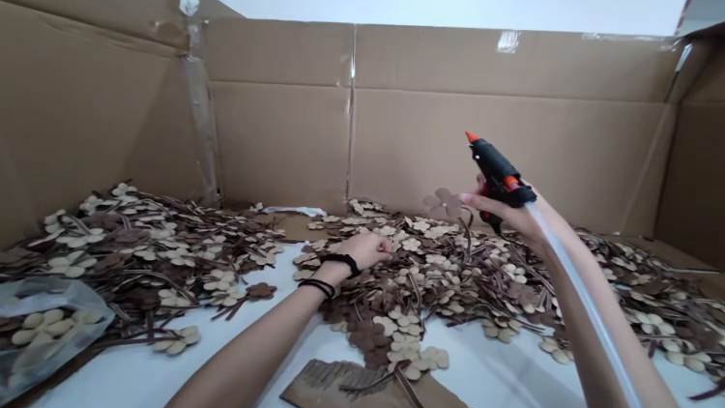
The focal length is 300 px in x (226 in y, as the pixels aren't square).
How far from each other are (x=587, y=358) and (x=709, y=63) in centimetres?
79.9

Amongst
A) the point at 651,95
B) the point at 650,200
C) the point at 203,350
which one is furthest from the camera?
the point at 650,200

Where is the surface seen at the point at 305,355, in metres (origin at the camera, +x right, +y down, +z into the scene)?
(-0.064, 0.230, 0.397)

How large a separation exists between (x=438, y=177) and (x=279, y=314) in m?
0.530

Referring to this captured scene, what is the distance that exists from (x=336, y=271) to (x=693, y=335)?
486 millimetres

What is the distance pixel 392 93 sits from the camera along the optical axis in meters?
0.663

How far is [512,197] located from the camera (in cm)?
27.4

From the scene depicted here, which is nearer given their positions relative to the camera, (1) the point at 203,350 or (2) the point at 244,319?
(1) the point at 203,350

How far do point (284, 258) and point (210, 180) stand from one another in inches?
15.18

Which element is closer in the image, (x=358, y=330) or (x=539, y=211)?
(x=539, y=211)

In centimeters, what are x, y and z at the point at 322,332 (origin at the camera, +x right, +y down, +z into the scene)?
(-4.9, 21.8, 43.4)

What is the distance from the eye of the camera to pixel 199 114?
2.421ft

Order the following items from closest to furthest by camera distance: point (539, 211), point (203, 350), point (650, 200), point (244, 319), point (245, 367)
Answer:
point (539, 211), point (245, 367), point (203, 350), point (244, 319), point (650, 200)

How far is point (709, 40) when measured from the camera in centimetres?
49.0

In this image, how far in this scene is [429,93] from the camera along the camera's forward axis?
65.1 cm

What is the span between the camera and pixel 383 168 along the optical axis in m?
0.754

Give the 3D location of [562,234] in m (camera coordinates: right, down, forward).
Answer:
(0.177, 0.034, 0.258)

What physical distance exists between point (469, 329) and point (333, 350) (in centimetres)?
18.5

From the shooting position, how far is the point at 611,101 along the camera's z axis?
598 mm

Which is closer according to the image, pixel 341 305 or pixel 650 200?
pixel 341 305

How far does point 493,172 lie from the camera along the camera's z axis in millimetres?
288

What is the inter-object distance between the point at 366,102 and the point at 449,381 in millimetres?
665

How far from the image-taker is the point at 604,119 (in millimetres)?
622
